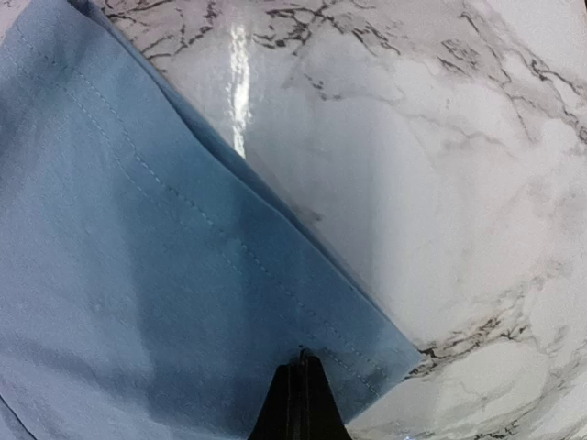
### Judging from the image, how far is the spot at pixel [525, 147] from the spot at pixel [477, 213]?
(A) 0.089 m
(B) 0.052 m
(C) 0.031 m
C

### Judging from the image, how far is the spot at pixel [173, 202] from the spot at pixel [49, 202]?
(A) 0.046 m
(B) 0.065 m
A

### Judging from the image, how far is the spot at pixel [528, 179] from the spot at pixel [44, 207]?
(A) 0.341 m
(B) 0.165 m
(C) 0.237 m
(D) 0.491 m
B

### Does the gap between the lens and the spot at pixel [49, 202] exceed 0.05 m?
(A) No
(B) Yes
B

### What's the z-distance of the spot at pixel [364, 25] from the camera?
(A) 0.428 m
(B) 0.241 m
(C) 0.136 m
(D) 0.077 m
D

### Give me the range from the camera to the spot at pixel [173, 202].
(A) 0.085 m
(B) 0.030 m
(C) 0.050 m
A

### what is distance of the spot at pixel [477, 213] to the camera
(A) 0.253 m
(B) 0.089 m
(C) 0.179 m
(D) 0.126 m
B

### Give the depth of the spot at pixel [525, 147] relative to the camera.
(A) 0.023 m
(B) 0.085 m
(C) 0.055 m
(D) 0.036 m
B

